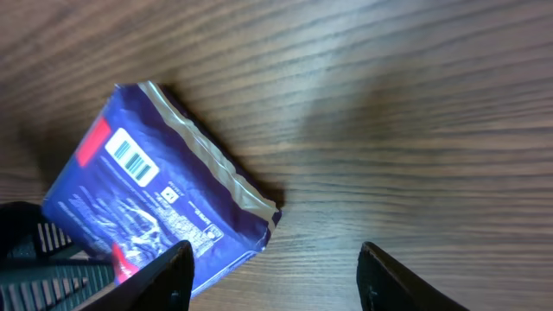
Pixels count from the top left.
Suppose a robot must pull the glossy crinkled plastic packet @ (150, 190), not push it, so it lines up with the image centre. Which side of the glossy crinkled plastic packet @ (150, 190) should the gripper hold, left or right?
right
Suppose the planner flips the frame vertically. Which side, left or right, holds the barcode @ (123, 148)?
left
